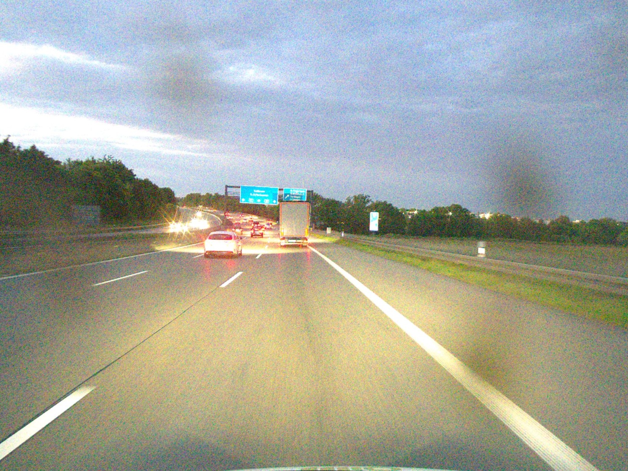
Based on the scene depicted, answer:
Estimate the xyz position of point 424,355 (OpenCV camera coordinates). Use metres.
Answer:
(1.39, 1.44, 7.96)

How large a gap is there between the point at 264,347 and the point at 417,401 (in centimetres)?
308

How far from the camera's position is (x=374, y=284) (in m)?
18.5

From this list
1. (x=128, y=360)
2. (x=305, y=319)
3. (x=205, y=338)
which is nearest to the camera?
(x=128, y=360)

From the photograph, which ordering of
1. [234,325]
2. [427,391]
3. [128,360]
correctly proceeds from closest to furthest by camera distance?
[427,391], [128,360], [234,325]

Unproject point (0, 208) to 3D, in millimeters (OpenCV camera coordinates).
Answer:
(-38382, -3141, 77878)

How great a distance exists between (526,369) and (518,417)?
192 centimetres

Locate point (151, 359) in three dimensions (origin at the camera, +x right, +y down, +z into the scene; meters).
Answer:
(-1.96, 1.42, 7.64)

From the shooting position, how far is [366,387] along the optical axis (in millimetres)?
6315

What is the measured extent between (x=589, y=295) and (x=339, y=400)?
10.3 meters

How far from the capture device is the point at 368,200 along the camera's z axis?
181 ft

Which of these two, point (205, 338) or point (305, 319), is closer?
point (205, 338)

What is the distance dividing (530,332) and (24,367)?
23.7ft

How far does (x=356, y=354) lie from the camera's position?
797 cm

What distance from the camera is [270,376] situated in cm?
680

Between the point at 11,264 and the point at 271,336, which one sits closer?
the point at 271,336

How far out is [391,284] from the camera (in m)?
18.5

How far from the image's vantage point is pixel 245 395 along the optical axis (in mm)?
5979

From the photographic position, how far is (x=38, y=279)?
1945 cm

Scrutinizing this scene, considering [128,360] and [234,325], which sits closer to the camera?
[128,360]

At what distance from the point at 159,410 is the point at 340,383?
6.30 ft

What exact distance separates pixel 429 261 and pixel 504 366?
65.6 feet

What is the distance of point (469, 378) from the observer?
671cm
